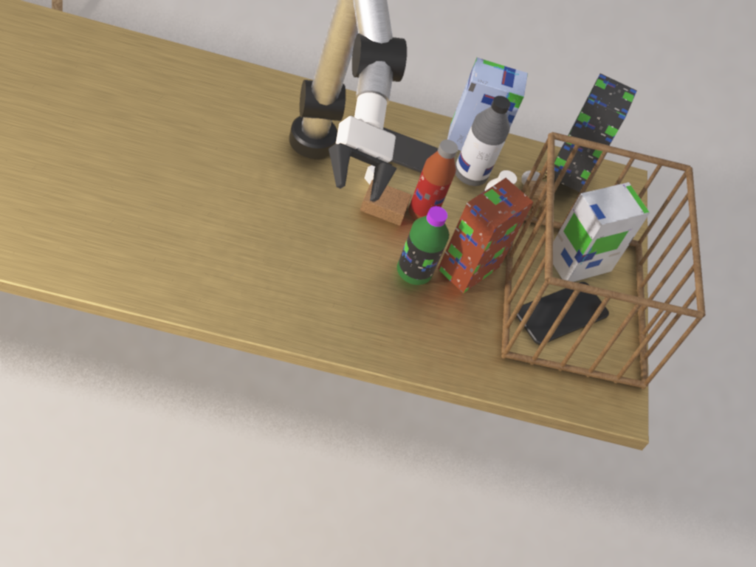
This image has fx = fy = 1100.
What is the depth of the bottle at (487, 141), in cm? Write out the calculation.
True size ≈ 6.1 cm
Edge pixels: (469, 133), (501, 147)
Apparent size = √((501 − 469)² + (147 − 133)²) = 35 px
Distance = focal length × true size ÷ apparent size = 1100 × 6.1 ÷ 35 = 191.7 cm
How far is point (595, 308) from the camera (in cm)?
185.4
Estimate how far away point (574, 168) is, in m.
1.982
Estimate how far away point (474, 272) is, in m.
1.777
